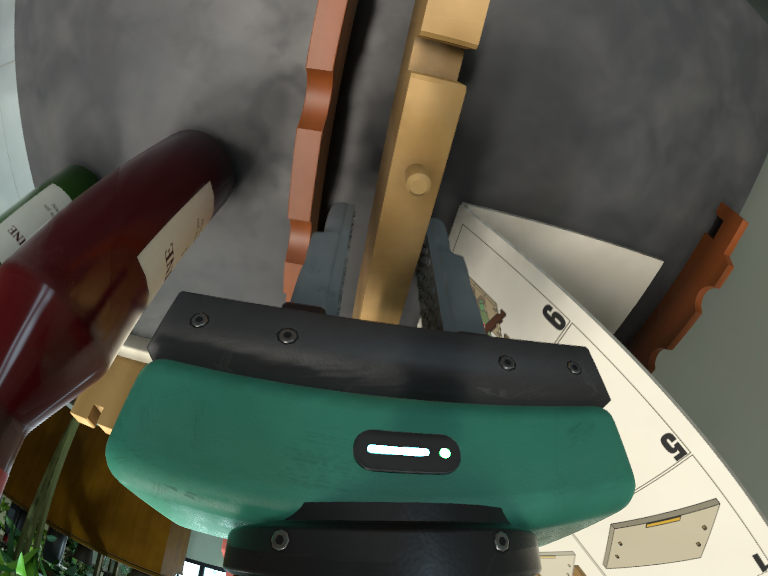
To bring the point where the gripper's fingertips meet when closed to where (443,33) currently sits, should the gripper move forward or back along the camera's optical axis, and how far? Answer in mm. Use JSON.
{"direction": "back", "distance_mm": 78}

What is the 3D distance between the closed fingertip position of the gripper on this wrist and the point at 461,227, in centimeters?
6.3

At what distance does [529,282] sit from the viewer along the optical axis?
168 mm

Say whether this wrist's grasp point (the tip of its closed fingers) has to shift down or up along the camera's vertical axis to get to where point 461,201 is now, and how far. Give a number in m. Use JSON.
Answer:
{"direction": "up", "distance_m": 0.025}

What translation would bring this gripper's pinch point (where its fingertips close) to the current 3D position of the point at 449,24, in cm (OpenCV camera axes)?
(1.9, -5.0, -8.0)

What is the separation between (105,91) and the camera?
0.148m

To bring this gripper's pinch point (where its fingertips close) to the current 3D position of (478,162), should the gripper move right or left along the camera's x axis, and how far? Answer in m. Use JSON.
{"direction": "right", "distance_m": 0.054}

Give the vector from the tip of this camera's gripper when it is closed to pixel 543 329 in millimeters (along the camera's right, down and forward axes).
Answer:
(81, 49, 3)

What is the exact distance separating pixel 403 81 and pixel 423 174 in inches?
1.83

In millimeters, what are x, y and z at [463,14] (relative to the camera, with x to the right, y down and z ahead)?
(24, -81, 80)

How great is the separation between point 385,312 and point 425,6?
122mm

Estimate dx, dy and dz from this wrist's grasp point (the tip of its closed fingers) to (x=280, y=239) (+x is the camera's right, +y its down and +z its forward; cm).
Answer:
(-7.0, -0.4, 6.2)

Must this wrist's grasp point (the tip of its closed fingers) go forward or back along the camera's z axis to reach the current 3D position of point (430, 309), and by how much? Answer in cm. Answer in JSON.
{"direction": "back", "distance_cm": 4.3}

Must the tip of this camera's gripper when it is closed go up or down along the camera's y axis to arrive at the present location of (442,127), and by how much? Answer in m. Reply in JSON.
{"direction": "up", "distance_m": 0.024}

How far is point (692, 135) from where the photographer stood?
0.525 feet

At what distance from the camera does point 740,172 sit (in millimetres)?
169

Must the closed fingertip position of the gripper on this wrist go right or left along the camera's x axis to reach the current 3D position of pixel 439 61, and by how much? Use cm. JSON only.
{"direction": "right", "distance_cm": 1.9}

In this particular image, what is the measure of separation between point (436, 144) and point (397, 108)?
0.033 m

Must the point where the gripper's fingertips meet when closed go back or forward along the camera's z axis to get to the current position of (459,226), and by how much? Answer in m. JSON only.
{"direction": "forward", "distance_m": 0.043}

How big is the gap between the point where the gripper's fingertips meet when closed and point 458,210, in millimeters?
63
